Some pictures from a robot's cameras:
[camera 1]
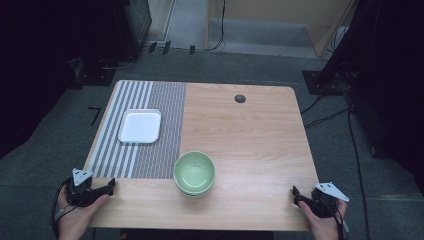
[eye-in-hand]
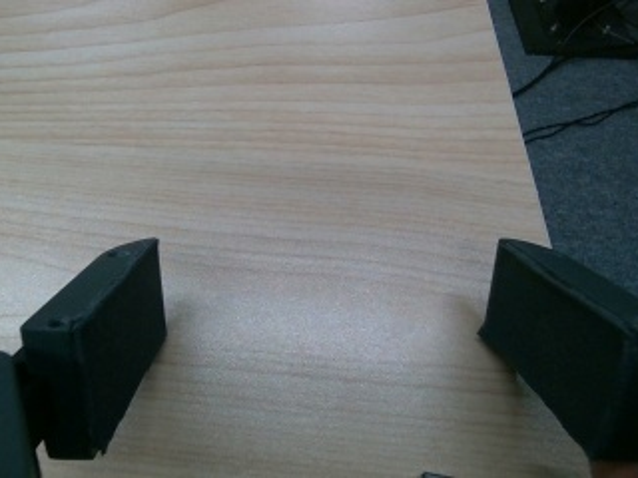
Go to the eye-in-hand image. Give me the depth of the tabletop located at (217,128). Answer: 0.133 m
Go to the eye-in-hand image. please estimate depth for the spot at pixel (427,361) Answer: 0.100 m
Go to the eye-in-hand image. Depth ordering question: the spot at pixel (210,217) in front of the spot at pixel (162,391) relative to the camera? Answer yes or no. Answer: no
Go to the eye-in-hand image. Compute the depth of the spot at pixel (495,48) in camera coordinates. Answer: 0.160 m
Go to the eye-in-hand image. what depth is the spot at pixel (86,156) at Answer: 0.125 m
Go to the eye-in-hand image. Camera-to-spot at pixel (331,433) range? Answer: 0.091 m
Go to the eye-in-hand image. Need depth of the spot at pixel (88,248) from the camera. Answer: 0.109 m
